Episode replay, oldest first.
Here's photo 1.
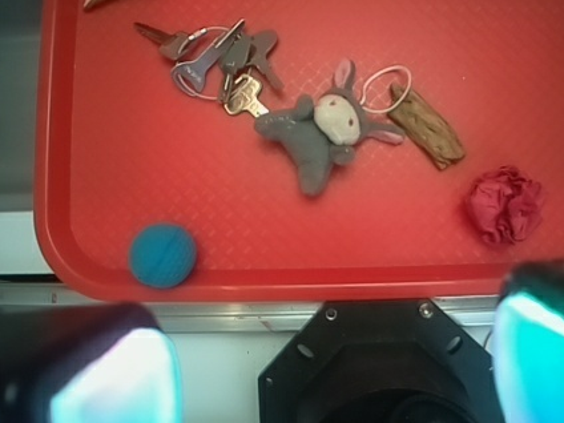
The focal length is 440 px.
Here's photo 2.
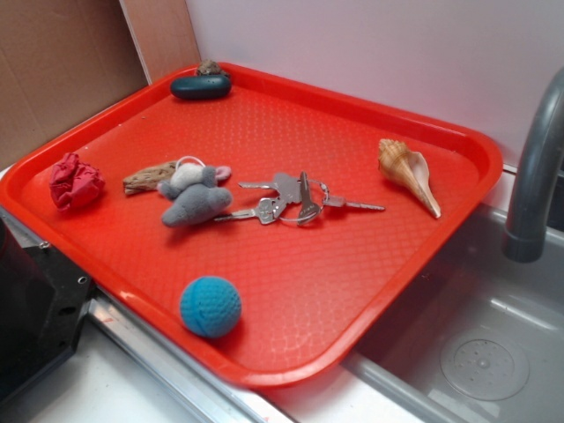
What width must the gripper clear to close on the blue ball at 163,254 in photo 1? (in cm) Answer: 4.2
